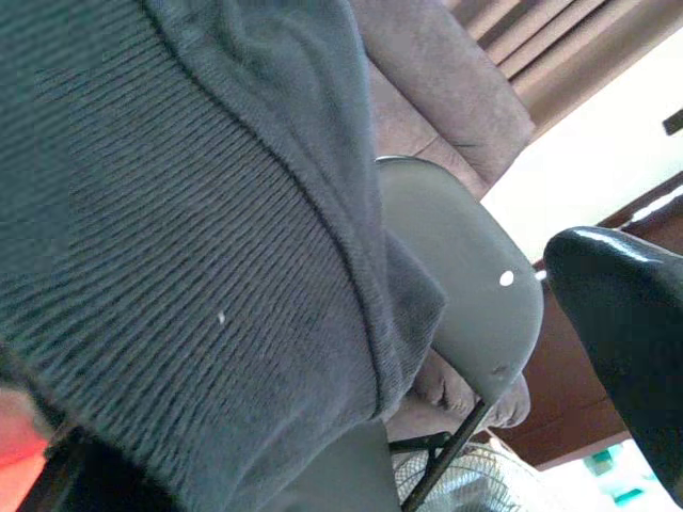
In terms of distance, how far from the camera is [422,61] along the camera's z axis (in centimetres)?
94.9

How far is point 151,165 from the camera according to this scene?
61 millimetres

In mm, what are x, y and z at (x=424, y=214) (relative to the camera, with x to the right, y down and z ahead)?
(94, -39, 495)

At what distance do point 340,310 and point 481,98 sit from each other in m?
1.080

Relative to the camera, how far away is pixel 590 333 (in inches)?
3.36

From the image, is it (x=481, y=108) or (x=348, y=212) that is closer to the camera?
(x=348, y=212)

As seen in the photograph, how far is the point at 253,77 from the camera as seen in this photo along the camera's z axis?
0.239 feet

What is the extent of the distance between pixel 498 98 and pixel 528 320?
25.42 inches

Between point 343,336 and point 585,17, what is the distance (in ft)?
4.068

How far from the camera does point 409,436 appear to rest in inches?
29.02

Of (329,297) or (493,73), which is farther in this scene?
(493,73)

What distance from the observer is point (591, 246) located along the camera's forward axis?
0.273 feet

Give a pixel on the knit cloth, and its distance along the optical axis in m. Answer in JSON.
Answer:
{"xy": [160, 268], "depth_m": 0.058}

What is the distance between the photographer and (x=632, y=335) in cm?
7.5

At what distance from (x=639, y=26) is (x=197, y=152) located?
4.363 ft

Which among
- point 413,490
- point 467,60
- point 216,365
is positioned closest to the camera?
point 216,365

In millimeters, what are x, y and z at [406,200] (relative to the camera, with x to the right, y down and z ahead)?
(70, -54, 474)

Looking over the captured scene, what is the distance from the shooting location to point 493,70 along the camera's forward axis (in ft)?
3.337
